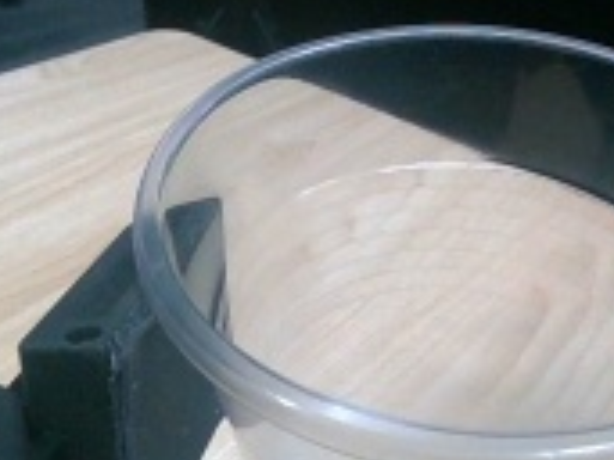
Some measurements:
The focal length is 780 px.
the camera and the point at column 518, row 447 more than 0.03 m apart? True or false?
True.

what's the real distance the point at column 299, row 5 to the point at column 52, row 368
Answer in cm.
Around 136 cm, point to point.

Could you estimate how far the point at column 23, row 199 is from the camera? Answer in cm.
I'd say 38 cm.

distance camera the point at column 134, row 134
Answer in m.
0.44 m or so.

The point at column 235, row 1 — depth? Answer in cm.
The point at column 235, row 1 sits about 146 cm away.

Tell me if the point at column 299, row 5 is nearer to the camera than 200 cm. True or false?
True.

